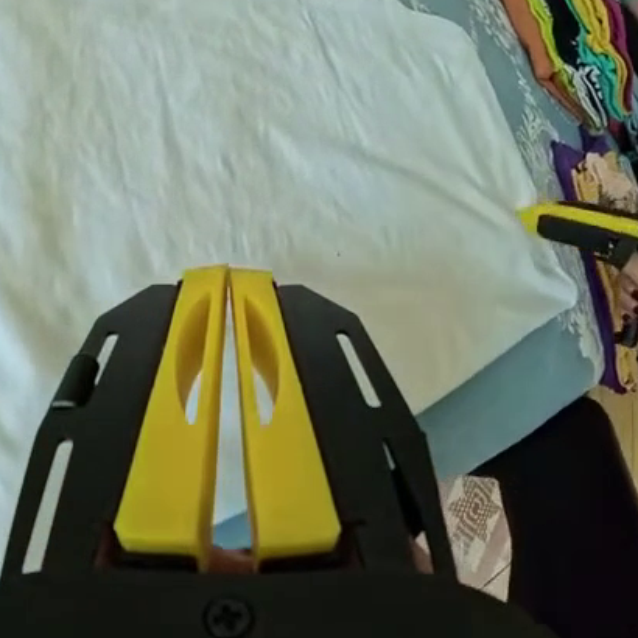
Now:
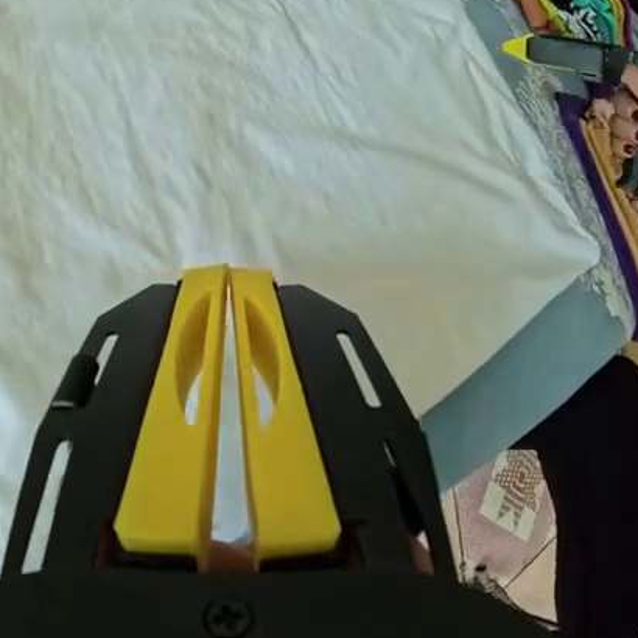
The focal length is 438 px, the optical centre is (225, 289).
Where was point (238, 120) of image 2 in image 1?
[265, 121]
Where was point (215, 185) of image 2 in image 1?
[239, 178]
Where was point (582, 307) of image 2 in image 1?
[557, 344]
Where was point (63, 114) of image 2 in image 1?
[104, 87]
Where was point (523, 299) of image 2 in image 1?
[504, 326]
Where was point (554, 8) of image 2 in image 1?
[561, 62]
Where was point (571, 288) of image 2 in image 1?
[548, 325]
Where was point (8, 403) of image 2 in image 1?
[23, 354]
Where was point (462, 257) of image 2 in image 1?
[453, 279]
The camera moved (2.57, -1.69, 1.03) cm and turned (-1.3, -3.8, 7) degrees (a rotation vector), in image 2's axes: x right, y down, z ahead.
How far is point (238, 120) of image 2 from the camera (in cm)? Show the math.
Match in image 1: (265, 121)
Lens distortion: too large to triangulate
Estimated depth ~ 30.5 cm
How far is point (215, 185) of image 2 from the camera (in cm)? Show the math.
Match in image 1: (239, 178)
Lens distortion: small
With the camera's turn undone = (239, 178) rotated by (1.3, 3.8, -7) degrees = (254, 164)
Parallax in x = 254 - 215 = 39 px
Pixels from centre = 254 - 225 = 29 px
Depth = (focal length * move right - pixels from centre * move ahead) / parallax = (438 * 2.57 - 29 * 1.03) / 39 = (1125.66 - 29.87) / 39 = 1095.79 / 39 = 28.1 cm
